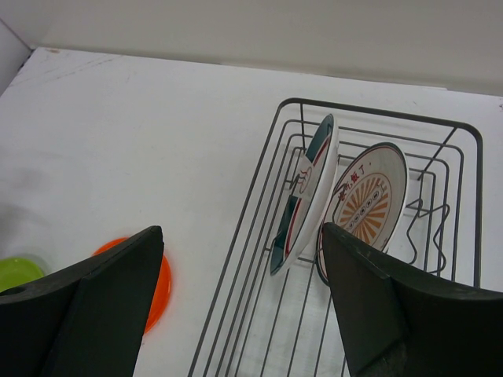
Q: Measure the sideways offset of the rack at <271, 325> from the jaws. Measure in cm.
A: right 3
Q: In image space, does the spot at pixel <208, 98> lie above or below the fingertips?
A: above
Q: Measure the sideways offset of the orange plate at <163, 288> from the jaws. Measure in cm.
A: left 12
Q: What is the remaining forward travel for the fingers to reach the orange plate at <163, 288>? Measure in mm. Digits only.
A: 95
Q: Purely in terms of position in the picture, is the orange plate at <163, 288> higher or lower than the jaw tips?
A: lower
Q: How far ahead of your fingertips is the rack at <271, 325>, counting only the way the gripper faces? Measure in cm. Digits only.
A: 4
